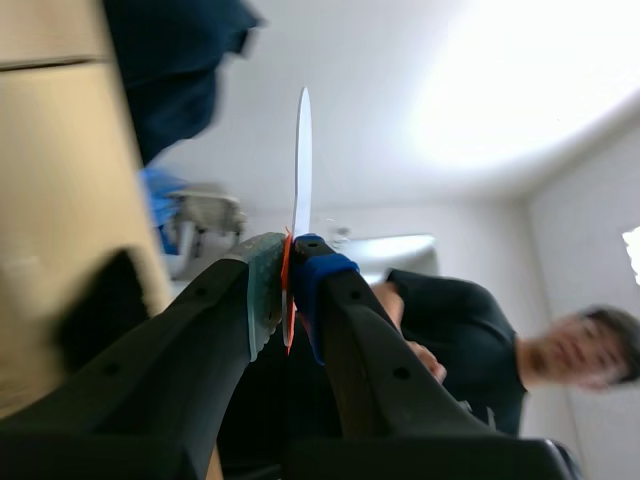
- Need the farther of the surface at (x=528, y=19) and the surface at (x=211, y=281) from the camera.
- The surface at (x=528, y=19)
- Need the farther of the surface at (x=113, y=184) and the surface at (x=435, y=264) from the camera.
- The surface at (x=435, y=264)
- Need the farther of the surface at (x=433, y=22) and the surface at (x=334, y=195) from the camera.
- The surface at (x=334, y=195)
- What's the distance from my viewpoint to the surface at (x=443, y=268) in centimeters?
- 261.3 centimeters
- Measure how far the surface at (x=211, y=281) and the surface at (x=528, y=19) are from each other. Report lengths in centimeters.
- 140.0 centimeters
